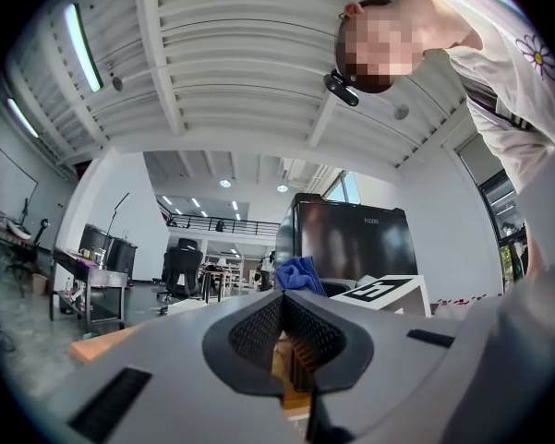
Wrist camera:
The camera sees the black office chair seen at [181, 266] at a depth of 1728 millimetres.
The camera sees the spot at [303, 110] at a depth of 1488 millimetres.
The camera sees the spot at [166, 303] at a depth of 2198 millimetres.
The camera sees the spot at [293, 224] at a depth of 337 millimetres.
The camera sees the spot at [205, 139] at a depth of 1671 millimetres.
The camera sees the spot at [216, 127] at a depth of 1715 millimetres.
